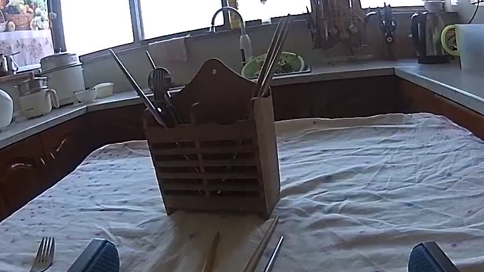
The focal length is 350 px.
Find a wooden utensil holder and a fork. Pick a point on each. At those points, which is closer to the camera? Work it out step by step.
Wooden utensil holder: at (211, 167), depth ≈ 40.6 cm
Fork: at (48, 243), depth ≈ 35.6 cm
Depths: 35.6 < 40.6
Answer: fork
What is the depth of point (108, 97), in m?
1.834
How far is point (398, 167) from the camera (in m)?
0.480
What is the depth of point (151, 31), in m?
2.198
